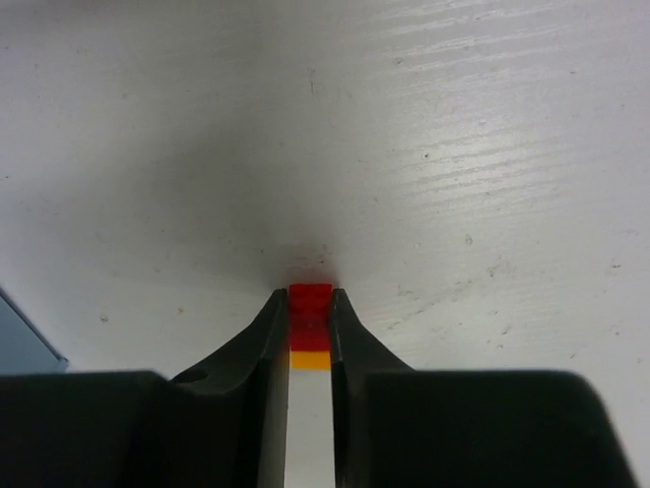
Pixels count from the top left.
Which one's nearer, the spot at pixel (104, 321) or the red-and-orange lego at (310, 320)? the red-and-orange lego at (310, 320)
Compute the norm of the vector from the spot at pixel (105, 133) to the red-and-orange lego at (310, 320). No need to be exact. 9cm
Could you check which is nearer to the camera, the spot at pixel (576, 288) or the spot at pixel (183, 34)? the spot at pixel (183, 34)
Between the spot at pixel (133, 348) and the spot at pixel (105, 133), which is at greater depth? the spot at pixel (133, 348)
